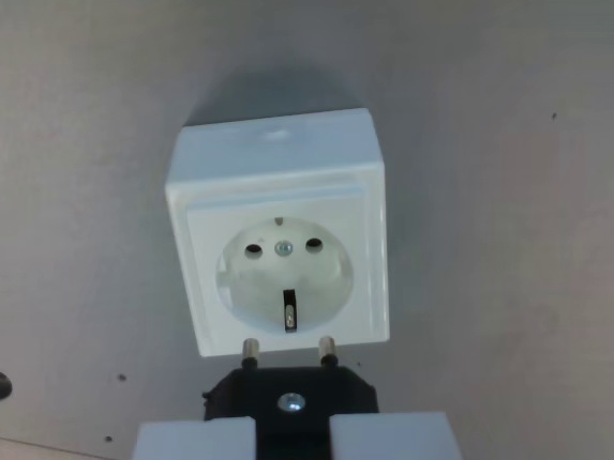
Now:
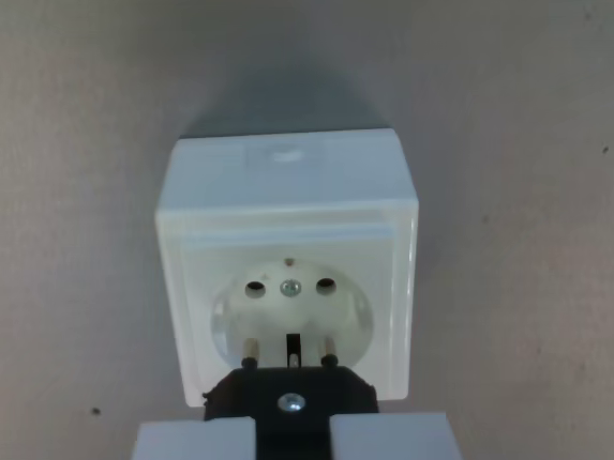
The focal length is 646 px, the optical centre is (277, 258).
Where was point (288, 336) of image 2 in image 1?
[285, 292]
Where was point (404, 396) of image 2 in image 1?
[385, 339]
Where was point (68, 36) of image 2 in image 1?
[83, 43]
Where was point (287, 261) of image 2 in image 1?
[277, 220]
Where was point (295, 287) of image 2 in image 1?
[287, 247]
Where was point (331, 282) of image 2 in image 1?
[318, 242]
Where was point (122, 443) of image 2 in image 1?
[146, 406]
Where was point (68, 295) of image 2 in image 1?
[92, 272]
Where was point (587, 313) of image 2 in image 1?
[552, 266]
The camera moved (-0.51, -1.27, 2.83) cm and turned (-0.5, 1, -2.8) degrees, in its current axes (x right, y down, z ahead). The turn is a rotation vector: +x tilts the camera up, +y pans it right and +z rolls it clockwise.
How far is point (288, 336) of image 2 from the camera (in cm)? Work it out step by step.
Same point in image 1: (285, 292)
Lens distortion: small
Without the rotation = (285, 292) rotated by (0.5, -1, 2.8) degrees = (272, 286)
Disparity in y = 286 - 336 = -50 px
Pixels from centre = 286 - 258 = 28 px
Depth = (focal length · move down - pixels from centre · move ahead) / disparity = (646 · (-1.27) - 28 · 2.83) / (-50) = (-820.42 - 79.24) / (-50) = -899.66 / (-50) = 18.0 cm
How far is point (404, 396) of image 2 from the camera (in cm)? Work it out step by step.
Same point in image 1: (385, 339)
Lens distortion: small
Without the rotation = (385, 339) rotated by (0.5, -1, 2.8) degrees = (369, 338)
Disparity in y = 338 - 396 = -58 px
Pixels from centre = 338 - 258 = 80 px
Depth = (focal length · move down - pixels from centre · move ahead) / disparity = (646 · (-1.27) - 80 · 2.83) / (-58) = (-820.42 - 226.4) / (-58) = -1046.82 / (-58) = 18.0 cm
